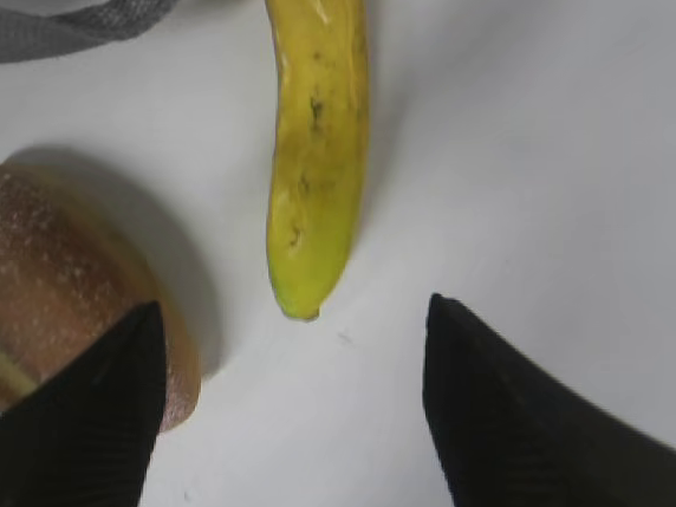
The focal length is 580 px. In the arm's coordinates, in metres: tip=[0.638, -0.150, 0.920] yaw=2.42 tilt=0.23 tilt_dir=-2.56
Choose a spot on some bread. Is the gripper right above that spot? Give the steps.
Bread: at (27, 278)
Spot straight below the gripper: (274, 237)
Gap right in the image ≈ -0.079 m
Gap up in the image ≈ -0.007 m
Image right, in the arm's axes = (cos(yaw), sin(yaw)) = (cos(2.42), sin(2.42)) = (-0.751, 0.661)
Image up, in the arm's axes = (-sin(yaw), cos(yaw)) = (-0.661, -0.751)
Move = gap right × image right + gap up × image up = -0.079 × (-0.751, 0.661) + (-0.007) × (-0.661, -0.751) = (0.064, -0.047) m
New position = tip + move = (0.638, -0.150) + (0.064, -0.047) = (0.702, -0.197) m
Length of the move = √(0.064² + (-0.047)²) = 0.079 m
Lined up (within 0.02 m)? 0.079 ≥ 0.02, so no
